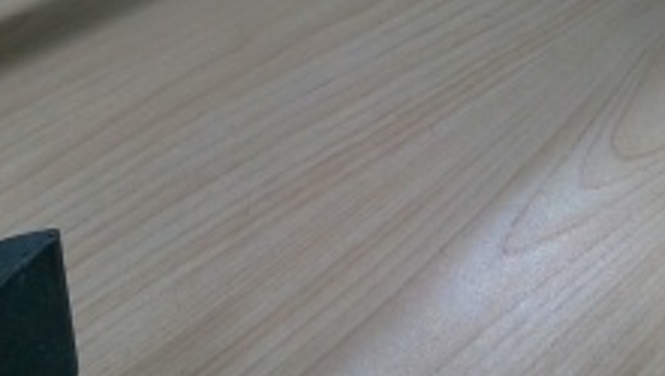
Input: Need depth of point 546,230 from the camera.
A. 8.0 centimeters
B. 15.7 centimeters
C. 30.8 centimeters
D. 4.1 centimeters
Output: B
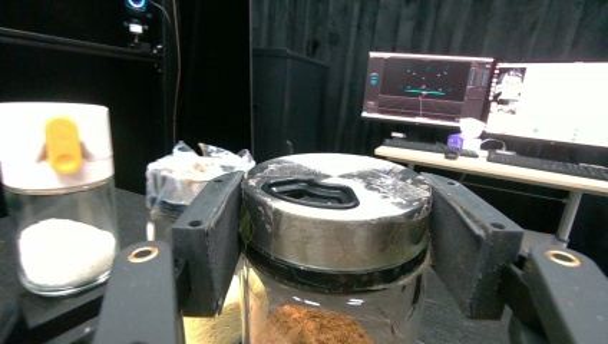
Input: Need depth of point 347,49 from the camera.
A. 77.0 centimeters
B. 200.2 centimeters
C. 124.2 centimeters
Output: B
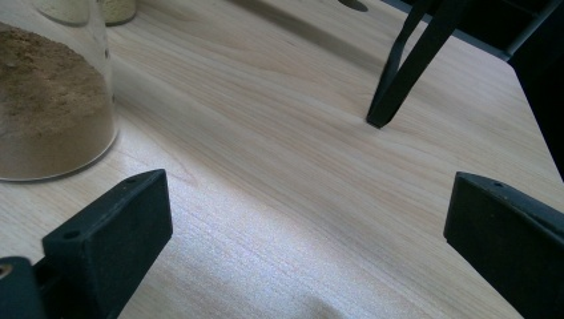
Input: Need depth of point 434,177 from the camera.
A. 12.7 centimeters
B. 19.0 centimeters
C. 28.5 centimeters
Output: B
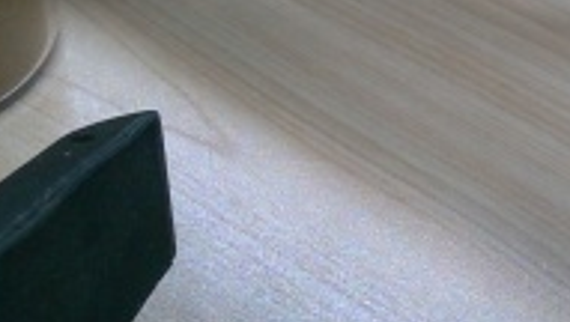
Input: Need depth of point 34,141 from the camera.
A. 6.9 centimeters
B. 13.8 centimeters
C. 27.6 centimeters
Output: B
